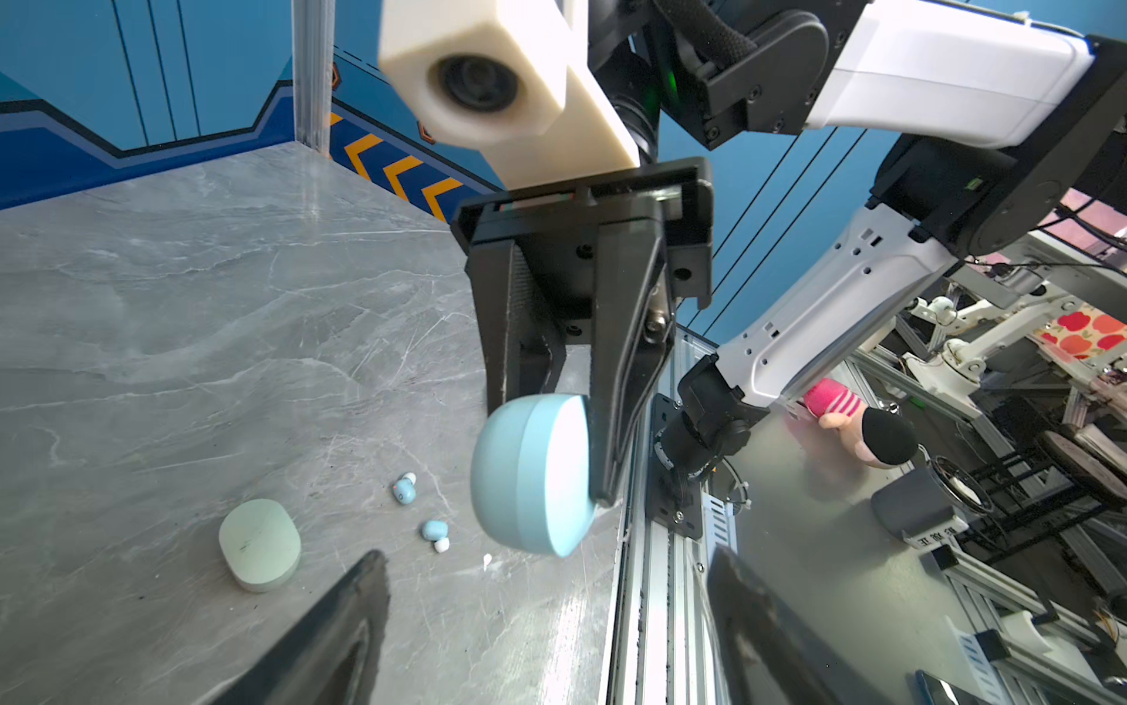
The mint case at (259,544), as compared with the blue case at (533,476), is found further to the left in the image.
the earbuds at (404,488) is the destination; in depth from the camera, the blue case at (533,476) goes farther
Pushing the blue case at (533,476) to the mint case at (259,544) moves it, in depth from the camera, farther
